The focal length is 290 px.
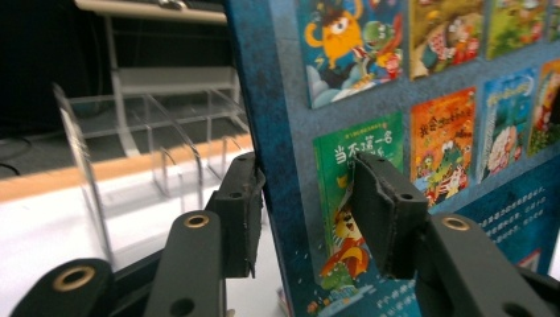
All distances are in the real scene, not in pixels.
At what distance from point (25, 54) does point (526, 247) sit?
183.3cm

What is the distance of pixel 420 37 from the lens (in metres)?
0.12

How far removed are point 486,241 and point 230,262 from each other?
0.195 ft

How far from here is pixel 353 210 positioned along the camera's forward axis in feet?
0.34

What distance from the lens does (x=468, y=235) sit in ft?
0.20

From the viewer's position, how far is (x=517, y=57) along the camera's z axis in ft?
0.47

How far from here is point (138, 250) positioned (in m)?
0.29

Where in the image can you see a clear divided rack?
[159, 159]

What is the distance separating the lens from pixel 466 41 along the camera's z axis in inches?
5.19

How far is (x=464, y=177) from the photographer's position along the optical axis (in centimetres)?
15.0

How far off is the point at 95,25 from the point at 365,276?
6.010 feet

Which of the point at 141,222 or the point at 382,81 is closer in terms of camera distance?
the point at 382,81

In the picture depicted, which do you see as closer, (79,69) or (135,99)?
(135,99)

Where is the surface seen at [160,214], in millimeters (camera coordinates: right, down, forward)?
(-141, 65, 335)

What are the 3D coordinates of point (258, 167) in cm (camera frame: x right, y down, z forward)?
(-0.7, 0.3, 9.2)

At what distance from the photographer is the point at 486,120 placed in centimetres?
14.4

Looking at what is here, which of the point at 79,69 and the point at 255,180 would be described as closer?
the point at 255,180

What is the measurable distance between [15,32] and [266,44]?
5.764ft
